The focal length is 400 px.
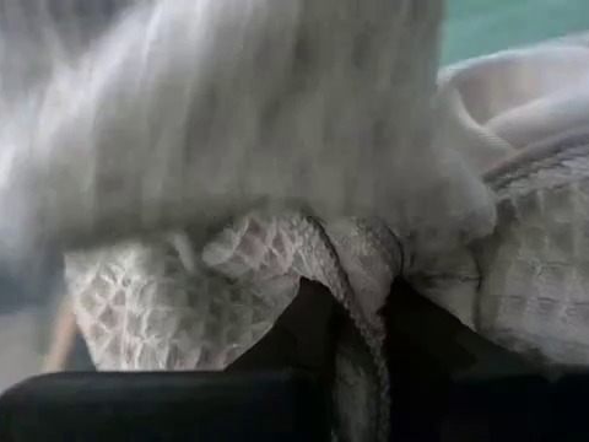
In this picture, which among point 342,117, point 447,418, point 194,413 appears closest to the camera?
point 194,413

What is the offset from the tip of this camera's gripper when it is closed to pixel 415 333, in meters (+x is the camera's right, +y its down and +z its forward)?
(0.006, 0.000, -0.038)

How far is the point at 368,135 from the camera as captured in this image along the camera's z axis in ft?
0.294

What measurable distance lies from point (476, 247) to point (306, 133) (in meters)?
0.050

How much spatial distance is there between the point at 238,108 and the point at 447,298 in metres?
0.066

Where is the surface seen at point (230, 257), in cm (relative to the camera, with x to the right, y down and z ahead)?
(-1.6, 0.9, 10.0)

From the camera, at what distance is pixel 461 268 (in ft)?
0.315

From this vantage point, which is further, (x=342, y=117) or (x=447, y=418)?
(x=342, y=117)

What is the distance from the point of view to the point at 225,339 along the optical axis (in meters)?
0.101

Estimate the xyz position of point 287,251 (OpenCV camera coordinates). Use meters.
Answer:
(-0.001, 0.007, 0.093)

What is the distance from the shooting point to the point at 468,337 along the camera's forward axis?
6.7 cm

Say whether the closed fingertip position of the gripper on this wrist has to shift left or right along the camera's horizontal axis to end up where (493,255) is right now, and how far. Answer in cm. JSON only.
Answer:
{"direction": "right", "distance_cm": 3.3}

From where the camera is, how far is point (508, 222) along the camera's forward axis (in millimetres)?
93

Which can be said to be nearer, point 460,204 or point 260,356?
point 260,356

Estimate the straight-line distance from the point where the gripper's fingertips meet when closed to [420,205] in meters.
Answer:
0.032

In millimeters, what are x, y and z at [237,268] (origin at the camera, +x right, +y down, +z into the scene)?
(-14, 12, 100)

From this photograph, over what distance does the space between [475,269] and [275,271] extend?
0.162 ft

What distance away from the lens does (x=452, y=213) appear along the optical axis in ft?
0.299

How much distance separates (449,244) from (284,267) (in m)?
0.041

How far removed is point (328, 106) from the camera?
3.47 inches

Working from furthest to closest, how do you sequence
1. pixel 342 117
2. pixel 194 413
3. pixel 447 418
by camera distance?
pixel 342 117 → pixel 447 418 → pixel 194 413

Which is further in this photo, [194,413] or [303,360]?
[303,360]

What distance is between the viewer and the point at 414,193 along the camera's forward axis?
9.1 centimetres

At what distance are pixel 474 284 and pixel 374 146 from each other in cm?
4.2

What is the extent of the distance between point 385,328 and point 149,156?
66 mm

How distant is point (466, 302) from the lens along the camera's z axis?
0.308 feet
